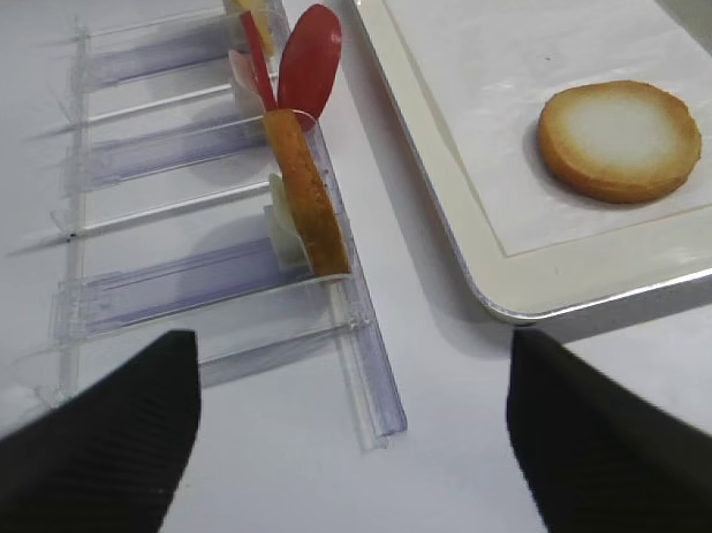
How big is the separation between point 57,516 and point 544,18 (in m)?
0.48

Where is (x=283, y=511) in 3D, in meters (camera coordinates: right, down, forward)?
(-0.035, 0.118, 0.280)

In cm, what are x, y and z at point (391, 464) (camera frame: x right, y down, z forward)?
(1.7, 9.8, 28.6)

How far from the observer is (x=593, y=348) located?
12.12 inches

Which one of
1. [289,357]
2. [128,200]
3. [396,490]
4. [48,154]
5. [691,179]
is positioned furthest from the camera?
[48,154]

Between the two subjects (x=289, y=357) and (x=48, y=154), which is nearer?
(x=289, y=357)

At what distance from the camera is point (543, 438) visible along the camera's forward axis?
0.340ft

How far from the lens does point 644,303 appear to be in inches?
12.52

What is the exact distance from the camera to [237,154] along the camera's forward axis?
40.5 centimetres

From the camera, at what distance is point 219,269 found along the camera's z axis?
35.5 centimetres

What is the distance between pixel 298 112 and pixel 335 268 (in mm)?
129

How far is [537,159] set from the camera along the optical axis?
0.38 meters

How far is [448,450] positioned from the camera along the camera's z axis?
11.31 inches

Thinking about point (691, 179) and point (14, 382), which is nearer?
point (14, 382)

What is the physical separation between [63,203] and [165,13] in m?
0.22

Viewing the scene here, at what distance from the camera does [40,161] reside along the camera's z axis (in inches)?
16.49

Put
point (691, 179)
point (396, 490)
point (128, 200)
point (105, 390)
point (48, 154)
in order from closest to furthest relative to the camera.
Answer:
point (105, 390) < point (396, 490) < point (691, 179) < point (128, 200) < point (48, 154)

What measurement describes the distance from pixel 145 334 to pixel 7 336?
0.282ft

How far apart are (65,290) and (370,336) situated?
196 millimetres

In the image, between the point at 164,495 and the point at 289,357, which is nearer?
the point at 164,495

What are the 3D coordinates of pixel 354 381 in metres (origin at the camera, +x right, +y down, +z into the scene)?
(-0.001, 0.062, 0.310)

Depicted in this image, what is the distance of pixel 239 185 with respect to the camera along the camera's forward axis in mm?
390

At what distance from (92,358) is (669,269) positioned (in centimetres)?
33.5
